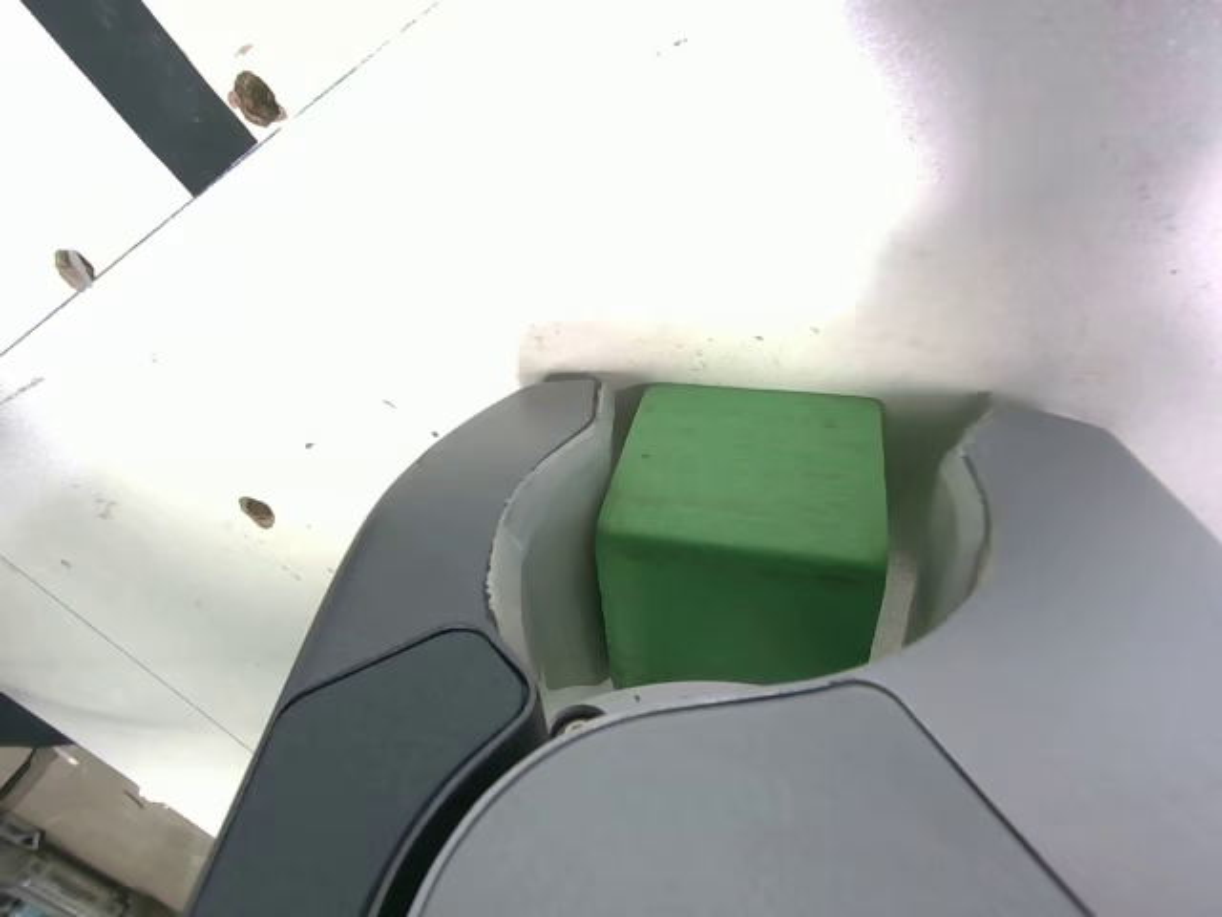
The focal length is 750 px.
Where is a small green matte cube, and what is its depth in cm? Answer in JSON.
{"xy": [739, 535], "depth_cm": 10.2}
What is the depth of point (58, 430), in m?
0.19
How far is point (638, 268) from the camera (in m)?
0.12
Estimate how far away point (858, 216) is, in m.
0.11
